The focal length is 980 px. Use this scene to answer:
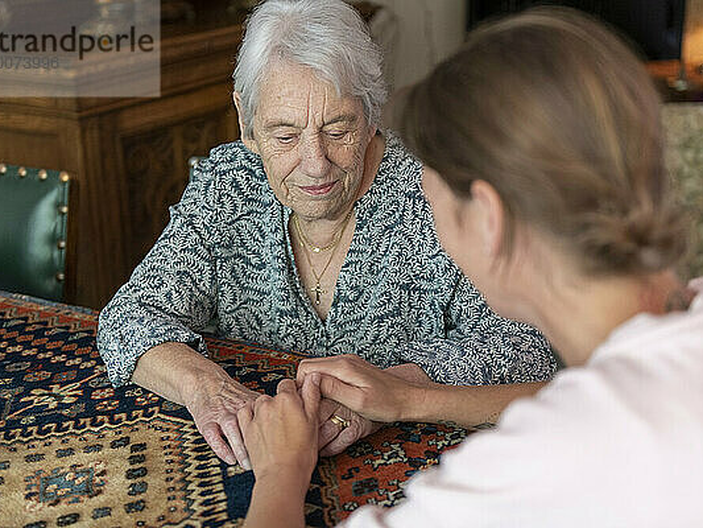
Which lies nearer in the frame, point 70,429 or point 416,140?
point 416,140

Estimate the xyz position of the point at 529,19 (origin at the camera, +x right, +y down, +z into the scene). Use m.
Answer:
(0.19, -0.26, 1.05)

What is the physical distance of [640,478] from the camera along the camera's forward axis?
34.1 inches

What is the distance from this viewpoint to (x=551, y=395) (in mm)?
935

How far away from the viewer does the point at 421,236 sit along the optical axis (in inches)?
74.8

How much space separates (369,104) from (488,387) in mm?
569

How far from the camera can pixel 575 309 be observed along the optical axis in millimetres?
1048

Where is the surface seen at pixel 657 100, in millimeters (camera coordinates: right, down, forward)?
(319, -170, 1022)

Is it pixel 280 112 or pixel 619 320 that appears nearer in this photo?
pixel 619 320

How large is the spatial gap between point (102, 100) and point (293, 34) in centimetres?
162

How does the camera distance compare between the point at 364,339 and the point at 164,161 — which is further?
the point at 164,161

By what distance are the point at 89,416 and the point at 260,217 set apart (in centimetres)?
60

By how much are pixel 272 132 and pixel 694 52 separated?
144 inches

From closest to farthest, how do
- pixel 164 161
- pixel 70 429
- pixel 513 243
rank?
pixel 513 243 < pixel 70 429 < pixel 164 161

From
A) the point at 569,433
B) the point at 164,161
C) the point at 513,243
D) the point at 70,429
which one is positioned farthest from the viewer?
the point at 164,161

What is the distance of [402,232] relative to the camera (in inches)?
75.3

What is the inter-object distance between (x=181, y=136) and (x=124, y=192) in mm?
362

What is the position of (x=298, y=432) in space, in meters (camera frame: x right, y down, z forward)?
(-0.07, 0.24, 1.39)

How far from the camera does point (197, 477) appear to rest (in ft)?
4.45

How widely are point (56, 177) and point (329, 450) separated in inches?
43.4

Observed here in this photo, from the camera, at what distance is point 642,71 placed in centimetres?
102

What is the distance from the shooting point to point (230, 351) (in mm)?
1750

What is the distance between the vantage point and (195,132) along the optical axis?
3.65 metres
